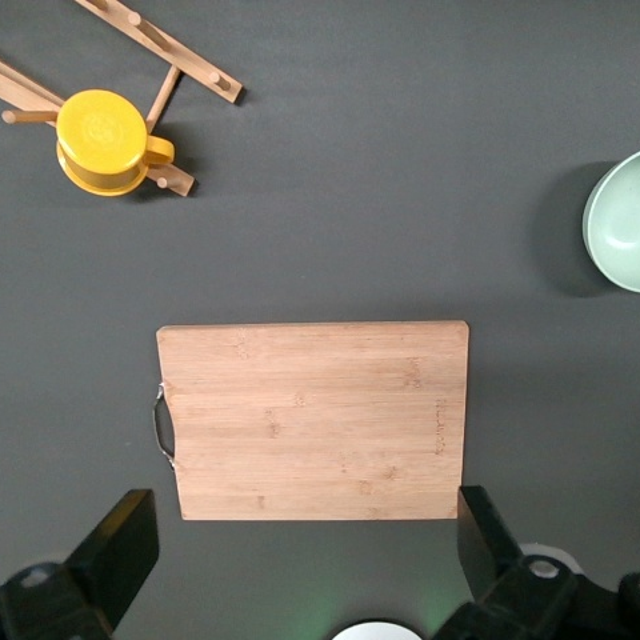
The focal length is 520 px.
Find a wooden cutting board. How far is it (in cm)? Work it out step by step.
Pixel: (303, 420)
Edges: (174, 425), (463, 419)
Size in the image = sqrt((463 - 174)^2 + (425 - 419)^2) = 289 px
Physical size ≈ 32.4 cm
Depth = focal length * physical size / size in the image = 520 * 32.4 / 289 = 58.3 cm
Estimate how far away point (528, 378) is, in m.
0.568
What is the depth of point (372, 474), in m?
0.593
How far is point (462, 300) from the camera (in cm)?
54.6
